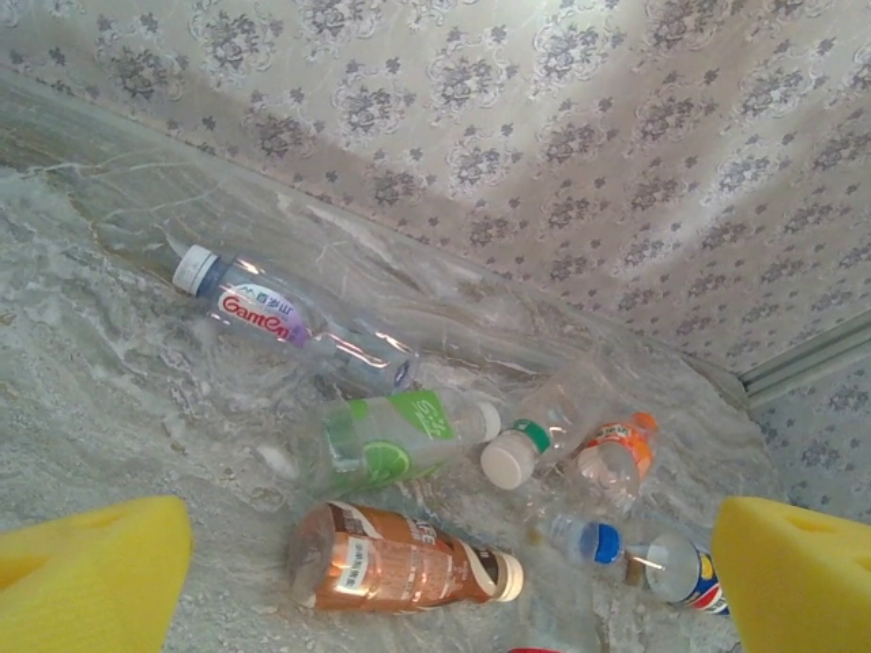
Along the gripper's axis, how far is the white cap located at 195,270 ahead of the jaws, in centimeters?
26.8 centimeters
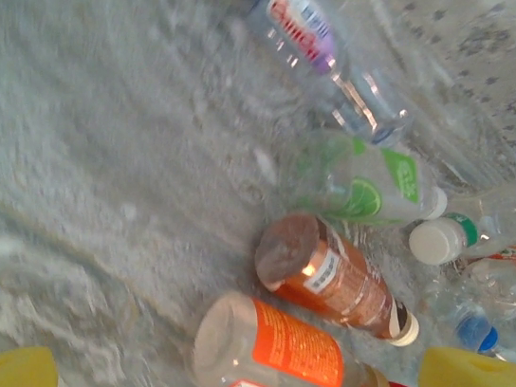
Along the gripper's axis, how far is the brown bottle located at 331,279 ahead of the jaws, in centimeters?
12.6 centimeters
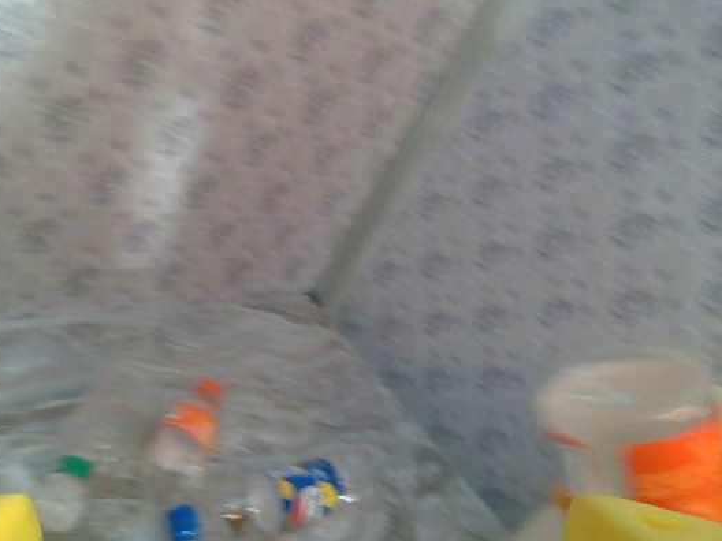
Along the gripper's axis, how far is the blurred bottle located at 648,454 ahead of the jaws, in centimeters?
8.1 centimeters
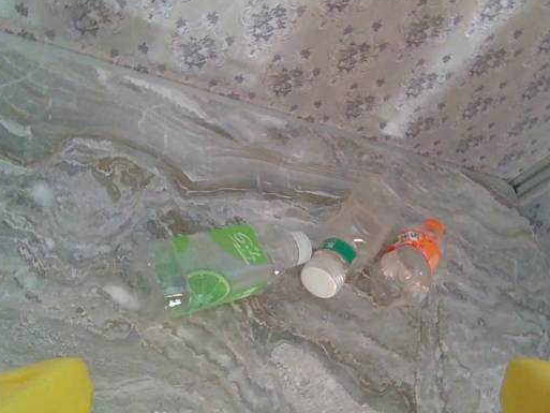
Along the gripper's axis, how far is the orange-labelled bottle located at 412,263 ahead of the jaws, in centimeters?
30.4 centimeters
